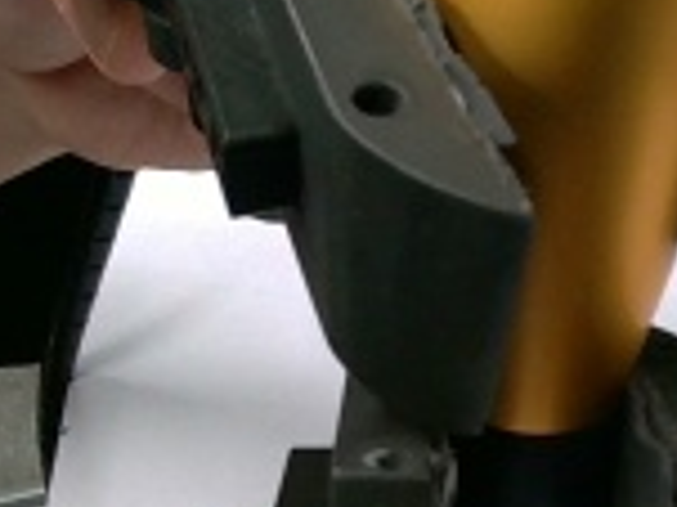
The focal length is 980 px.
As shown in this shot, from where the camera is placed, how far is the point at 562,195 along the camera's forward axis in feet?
0.214

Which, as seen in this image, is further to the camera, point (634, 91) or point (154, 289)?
point (154, 289)

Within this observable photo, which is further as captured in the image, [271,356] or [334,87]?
[271,356]

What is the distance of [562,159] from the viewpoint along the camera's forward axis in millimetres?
64

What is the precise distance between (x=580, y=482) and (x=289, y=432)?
0.670ft

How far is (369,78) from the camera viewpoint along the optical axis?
63 millimetres

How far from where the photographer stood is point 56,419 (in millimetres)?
317

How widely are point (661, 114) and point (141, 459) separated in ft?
0.809

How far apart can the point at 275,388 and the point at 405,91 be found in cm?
24.5

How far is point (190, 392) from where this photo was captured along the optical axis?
1.014ft

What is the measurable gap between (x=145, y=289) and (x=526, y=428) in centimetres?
30.4

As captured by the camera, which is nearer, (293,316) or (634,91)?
(634,91)

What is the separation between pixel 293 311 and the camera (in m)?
0.335

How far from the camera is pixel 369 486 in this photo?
70 mm

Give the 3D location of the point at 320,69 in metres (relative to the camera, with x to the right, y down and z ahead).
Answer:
(-0.001, -0.012, 0.064)

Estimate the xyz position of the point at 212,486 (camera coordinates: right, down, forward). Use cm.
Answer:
(-3.4, 6.5, 26.9)

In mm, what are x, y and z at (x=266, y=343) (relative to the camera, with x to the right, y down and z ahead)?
(-23, 30, 322)

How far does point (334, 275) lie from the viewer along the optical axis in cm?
6.7

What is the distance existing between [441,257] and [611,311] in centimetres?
2.0

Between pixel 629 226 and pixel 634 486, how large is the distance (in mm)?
25

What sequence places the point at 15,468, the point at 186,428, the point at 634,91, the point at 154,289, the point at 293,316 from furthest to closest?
the point at 15,468 → the point at 154,289 → the point at 293,316 → the point at 186,428 → the point at 634,91

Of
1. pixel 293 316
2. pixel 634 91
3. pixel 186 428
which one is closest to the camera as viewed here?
pixel 634 91

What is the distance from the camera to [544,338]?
2.78 inches
